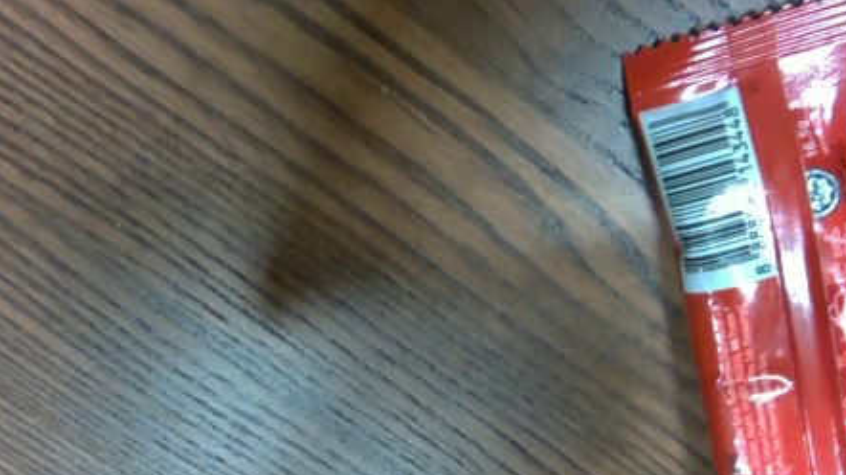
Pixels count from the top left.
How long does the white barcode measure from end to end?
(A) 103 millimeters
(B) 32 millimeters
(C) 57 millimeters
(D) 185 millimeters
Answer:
B
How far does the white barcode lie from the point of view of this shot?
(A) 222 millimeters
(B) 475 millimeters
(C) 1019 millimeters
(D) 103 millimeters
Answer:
D
